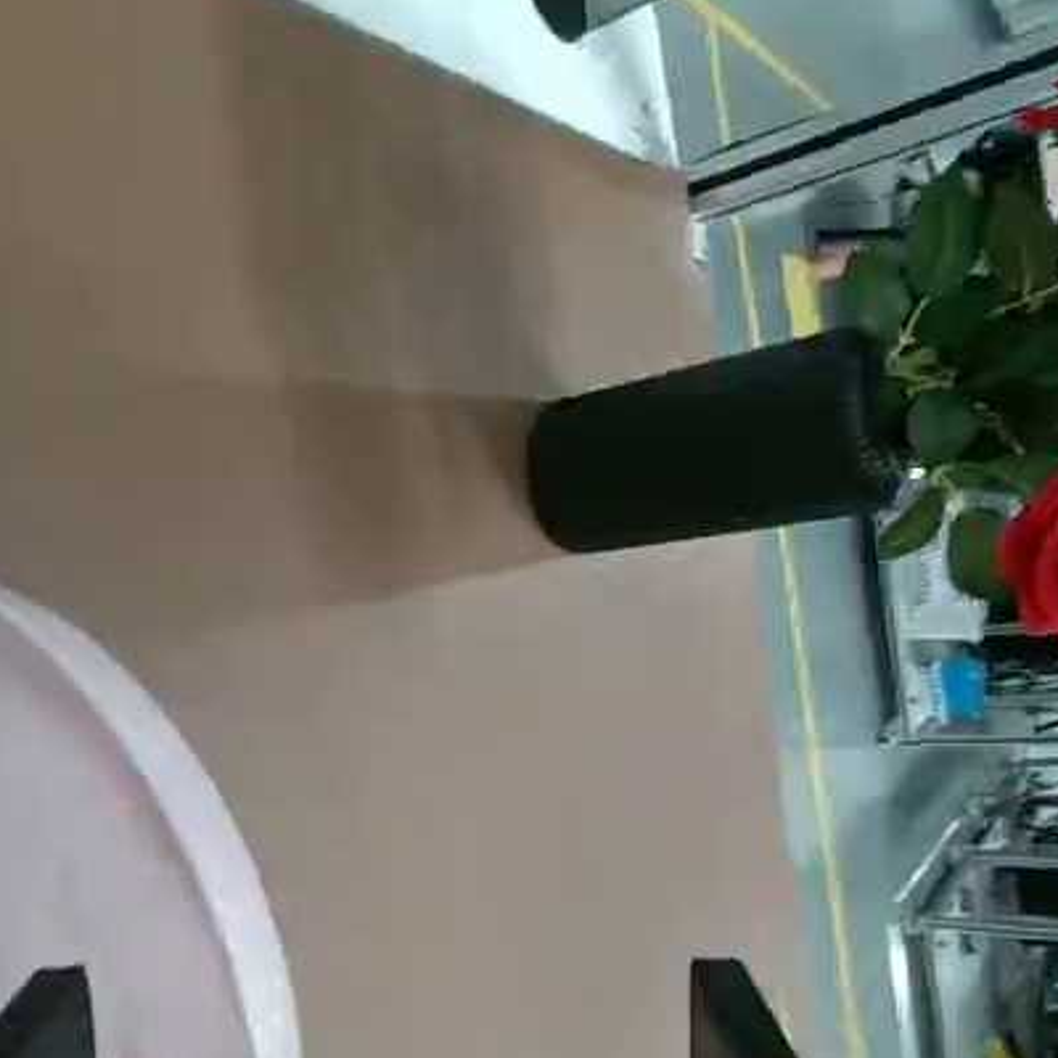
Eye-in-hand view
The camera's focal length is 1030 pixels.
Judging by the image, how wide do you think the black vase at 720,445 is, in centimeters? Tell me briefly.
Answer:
The real-world width of the black vase at 720,445 is close to 8.9 centimeters.
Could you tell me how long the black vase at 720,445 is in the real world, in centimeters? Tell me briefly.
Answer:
The length of the black vase at 720,445 is about 20.1 centimeters.
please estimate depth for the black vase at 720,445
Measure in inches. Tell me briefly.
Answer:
The black vase at 720,445 sits 20.5 inches from the camera.
